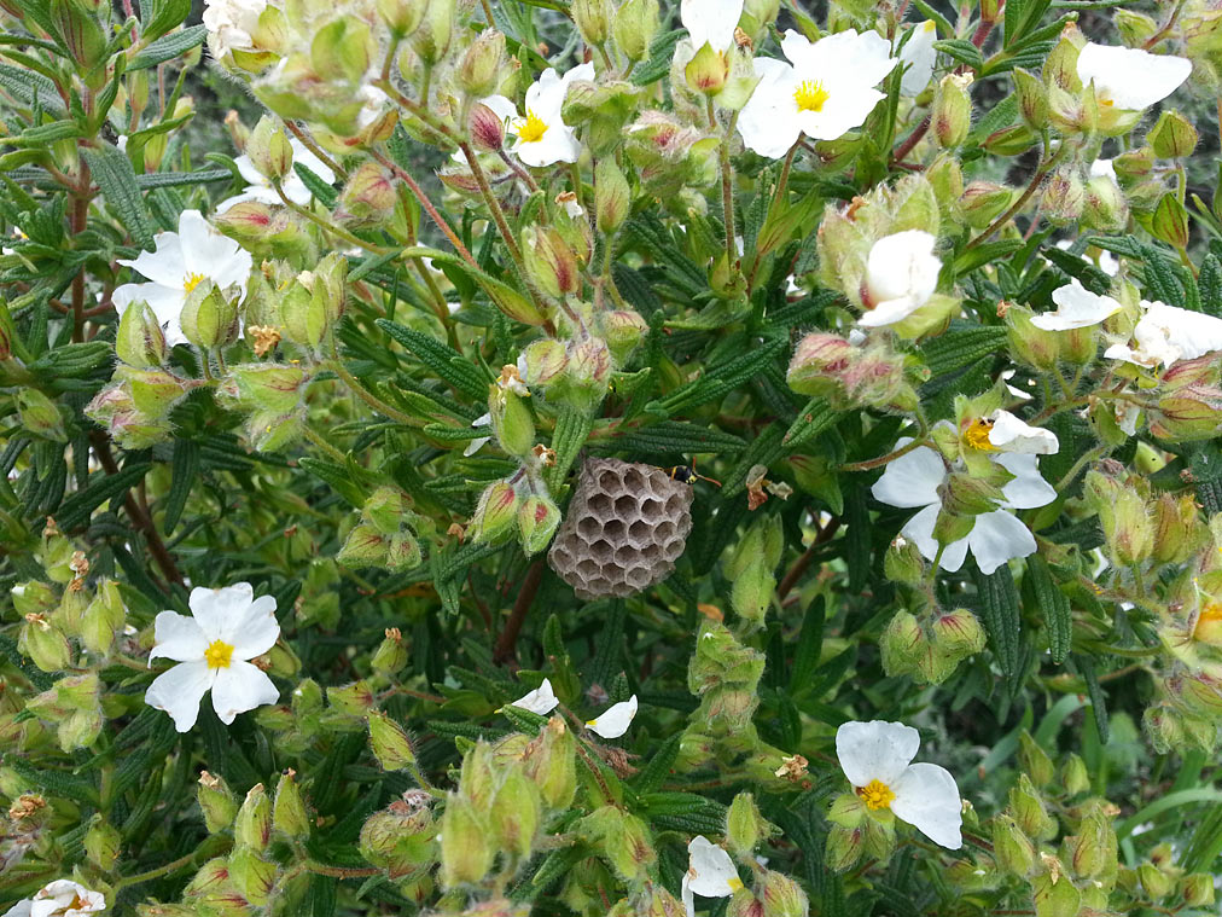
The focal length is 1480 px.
(1) Quick check: width of the flower bud at 1121,518? A rough figure will do. Use a full sentence.
Solution: The span of the flower bud at 1121,518 from edge to edge is 1 cm.
(2) Estimate the physical length of the white petal at 1130,75 from the picture. A rough figure will do. Use a full sentence.
Solution: The actual length of the white petal at 1130,75 is close to 2 cm.
(3) Verify: width of the green leaf at 1000,616 > 2 cm?
Solution: No.
(4) Depth reading at the green leaf at 1000,616? A rough figure will do. Use a full sentence.
Solution: From the look of it, the green leaf at 1000,616 is 31 cm from the camera.
(5) The white flower at 985,527 length? A rough figure will do. Use a full sentence.
Solution: The object referred to as the white flower at 985,527 is roughly 3 cm long.
(6) From the image, estimate how long the flower bud at 1121,518 really is. A rough figure will do. Use a full sentence.
Solution: Physically, the flower bud at 1121,518 is about 2 cm in length.
